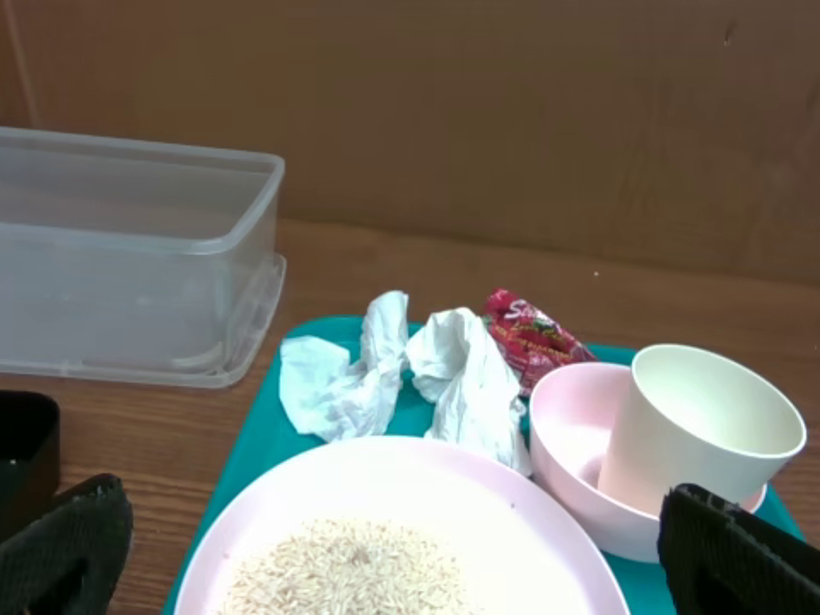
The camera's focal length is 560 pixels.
**Lateral offset direction of the red wrapper relative to the TCP: left or right?
A: left
B: right**
B

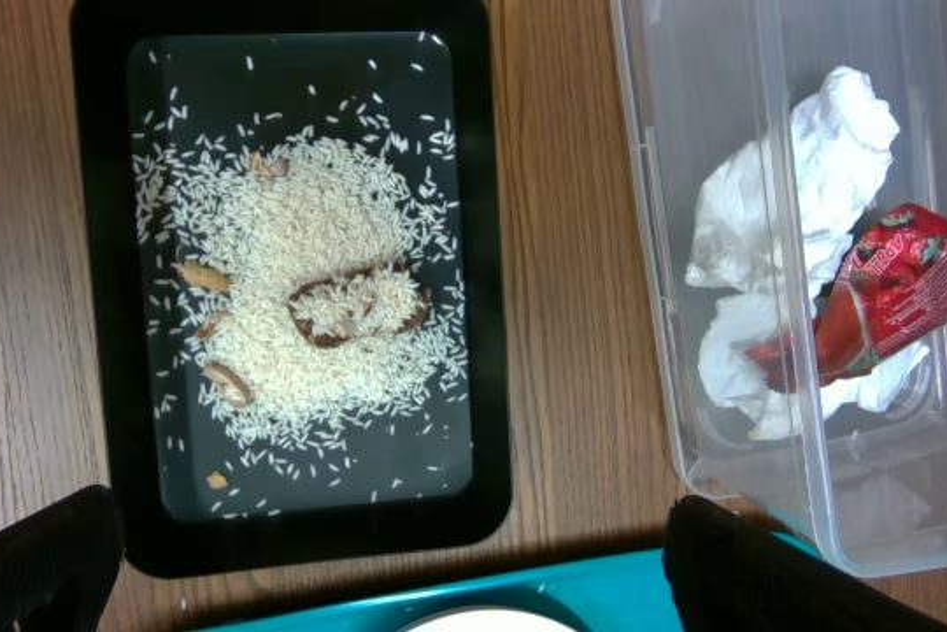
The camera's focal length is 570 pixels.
**Lateral offset direction of the red wrapper relative to the TCP: left or right?
A: left
B: right**
B

